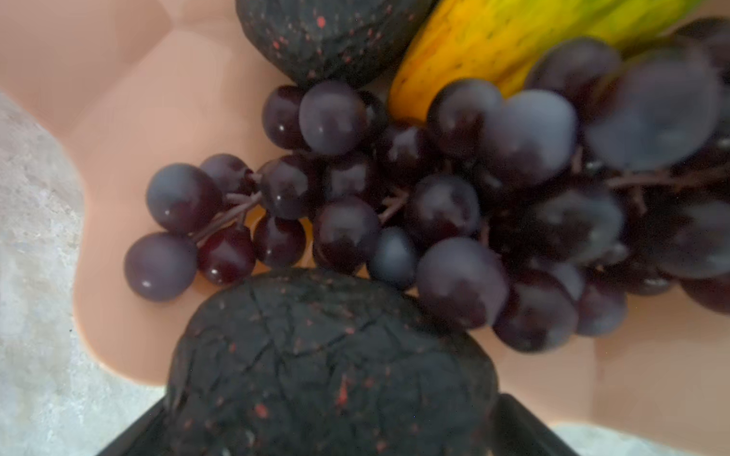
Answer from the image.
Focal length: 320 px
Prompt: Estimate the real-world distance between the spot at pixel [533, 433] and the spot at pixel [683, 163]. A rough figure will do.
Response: 6 cm.

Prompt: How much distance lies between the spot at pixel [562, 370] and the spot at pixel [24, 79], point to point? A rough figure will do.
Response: 17 cm.

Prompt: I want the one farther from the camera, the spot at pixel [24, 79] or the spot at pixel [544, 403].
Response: The spot at pixel [544, 403].

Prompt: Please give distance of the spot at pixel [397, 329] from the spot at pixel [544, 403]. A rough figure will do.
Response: 7 cm.

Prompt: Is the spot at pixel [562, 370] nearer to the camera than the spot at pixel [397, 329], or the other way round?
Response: The spot at pixel [397, 329].

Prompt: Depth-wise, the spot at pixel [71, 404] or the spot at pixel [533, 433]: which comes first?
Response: The spot at pixel [533, 433].

